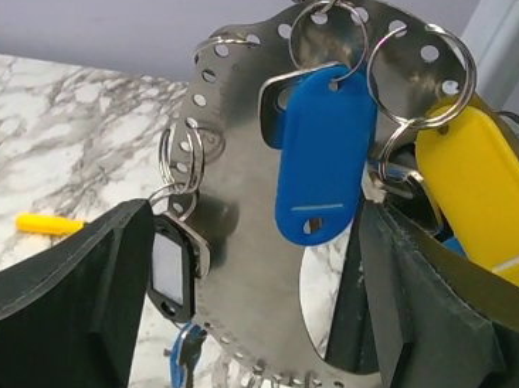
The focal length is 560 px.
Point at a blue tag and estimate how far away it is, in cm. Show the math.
Position in the image: (328, 132)
Edges: (282, 148), (364, 163)
Size in the image = sqrt((364 - 282)**2 + (163 - 148)**2) = 83 px
Actual size ~ 2.0 cm
Distance from the camera = focal length * actual size / size in the image = 560 * 2.0 / 83 = 13.5 cm
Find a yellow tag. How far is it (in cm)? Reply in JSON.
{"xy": [498, 215], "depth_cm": 11.8}
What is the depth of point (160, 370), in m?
0.493
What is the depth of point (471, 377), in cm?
6.9
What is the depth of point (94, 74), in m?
0.897
